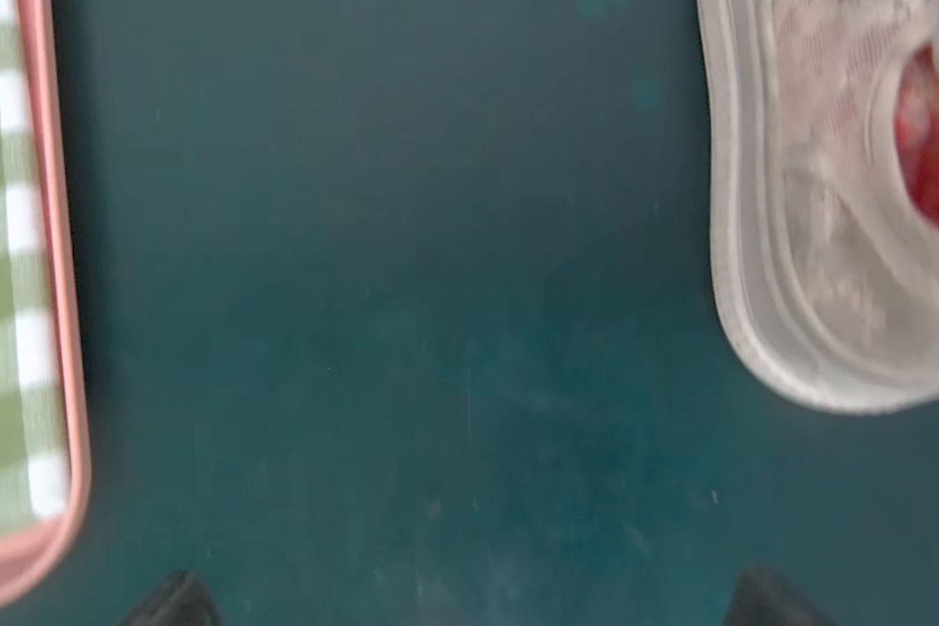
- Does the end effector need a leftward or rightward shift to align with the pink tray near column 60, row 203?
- Left, no doubt.
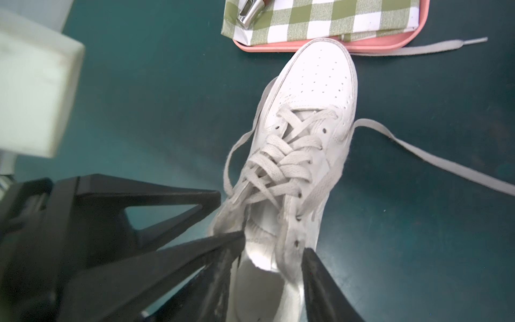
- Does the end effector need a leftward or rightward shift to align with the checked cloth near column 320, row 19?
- Right, no doubt.
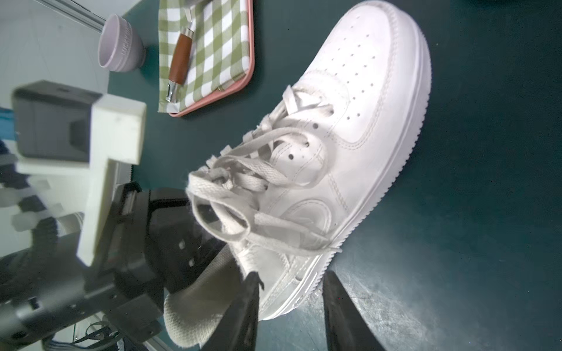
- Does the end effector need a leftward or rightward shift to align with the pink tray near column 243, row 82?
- Left, no doubt.
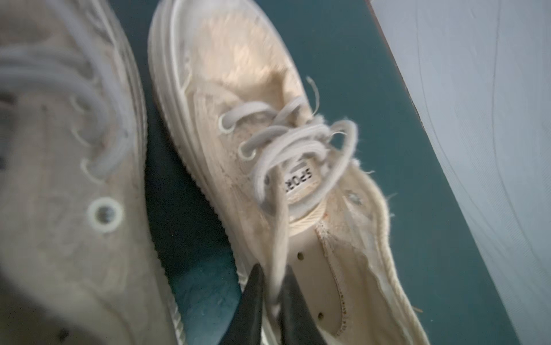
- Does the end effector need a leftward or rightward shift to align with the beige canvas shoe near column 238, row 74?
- Left, no doubt.
